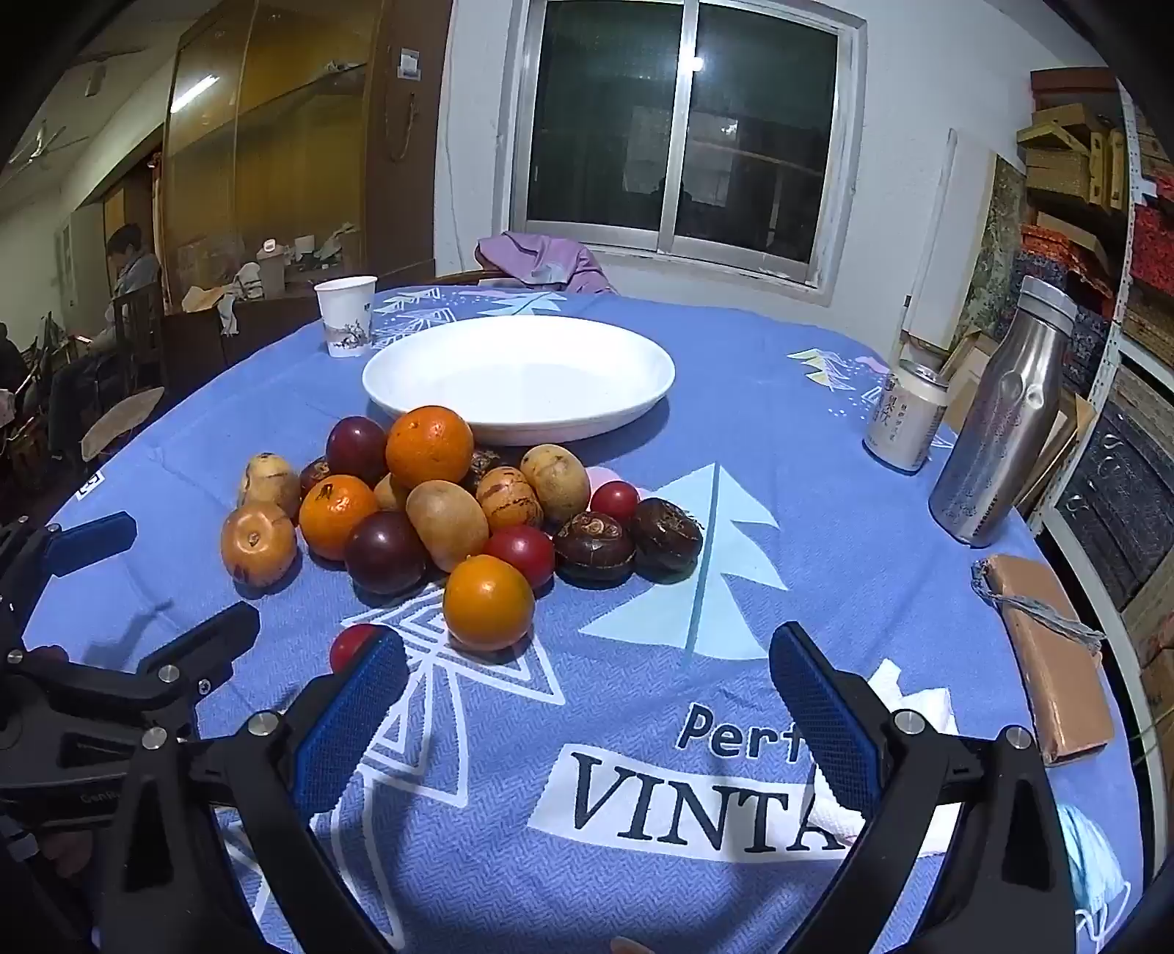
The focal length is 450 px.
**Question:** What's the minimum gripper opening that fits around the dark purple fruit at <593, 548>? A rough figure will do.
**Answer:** 0.04 m

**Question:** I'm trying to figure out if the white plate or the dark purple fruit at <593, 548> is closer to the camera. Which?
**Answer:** the dark purple fruit

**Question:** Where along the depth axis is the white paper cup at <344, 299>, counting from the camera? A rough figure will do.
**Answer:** 0.40 m

